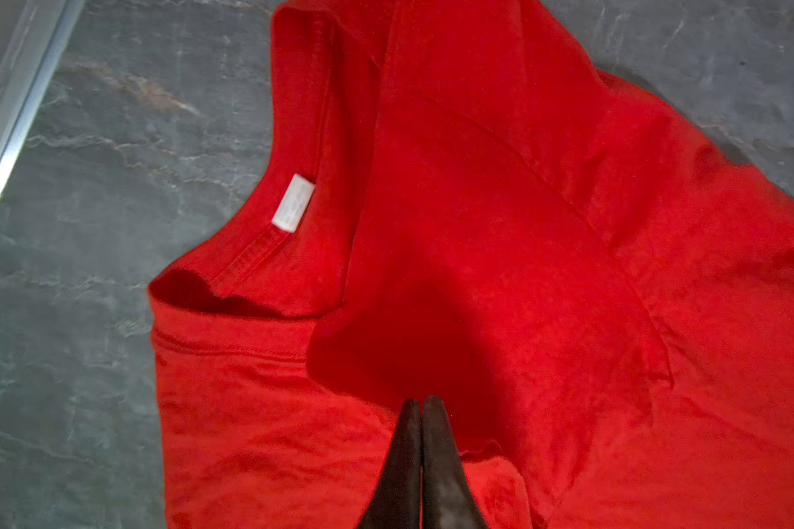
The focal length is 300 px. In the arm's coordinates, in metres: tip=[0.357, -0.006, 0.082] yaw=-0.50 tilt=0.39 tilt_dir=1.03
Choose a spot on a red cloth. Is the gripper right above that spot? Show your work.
Red cloth: pixel (535, 259)
Where the gripper would land: (418, 340)
Error right in the image ~ 0.062 m
Error up in the image ~ 0.042 m
Image right, in the arm's axes = (cos(yaw), sin(yaw)) = (cos(-0.50), sin(-0.50)) = (0.878, -0.479)
Image up, in the arm's axes = (-sin(yaw), cos(yaw)) = (0.479, 0.878)
Move = error right * image right + error up * image up = 0.062 * (0.878, -0.479) + 0.042 * (0.479, 0.878) = (0.075, 0.007) m
New position = tip + move = (0.357, -0.006) + (0.075, 0.007) = (0.432, 0.001) m
Distance to move = sqrt(0.075**2 + 0.007**2) = 0.075 m
Lined up (within 0.02 m)? 0.075 >= 0.02, so no
